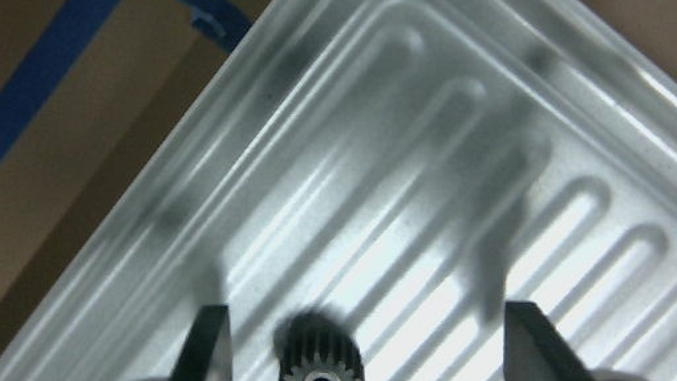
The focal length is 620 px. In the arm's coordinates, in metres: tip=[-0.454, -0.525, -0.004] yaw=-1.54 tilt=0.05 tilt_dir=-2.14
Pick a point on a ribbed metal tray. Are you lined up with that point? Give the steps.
Ribbed metal tray: at (428, 142)
Going straight down, the gripper lands at: (365, 332)
Offset right in the image ≈ 0.015 m
Offset up in the image ≈ 0.052 m
Image right, in the arm's axes = (cos(yaw), sin(yaw)) = (cos(-1.54), sin(-1.54)) = (0.031, -1.000)
Image up, in the arm's axes = (-sin(yaw), cos(yaw)) = (1.000, 0.031)
Move = offset right × image right + offset up × image up = 0.015 × (0.031, -1.000) + 0.052 × (1.000, 0.031) = (0.052, -0.013) m
New position = tip + move = (-0.454, -0.525) + (0.052, -0.013) = (-0.402, -0.538) m
Distance to move = √(0.052² + (-0.013)²) = 0.054 m
Lined up (within 0.02 m)? 0.054 ≥ 0.02, so no
